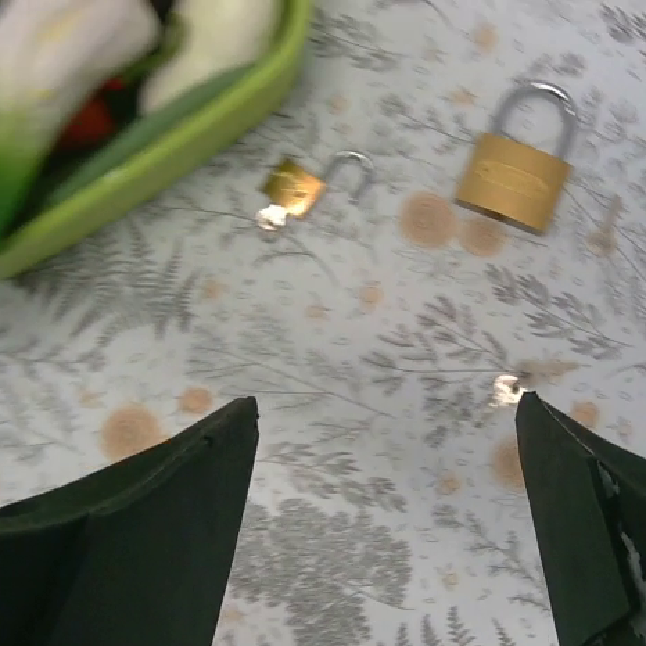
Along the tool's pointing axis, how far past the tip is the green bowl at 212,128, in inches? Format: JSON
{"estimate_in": 8.8}

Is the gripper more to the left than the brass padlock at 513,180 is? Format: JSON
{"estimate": true}

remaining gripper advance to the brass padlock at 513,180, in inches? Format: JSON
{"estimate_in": 9.3}

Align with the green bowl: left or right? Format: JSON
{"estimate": "left"}

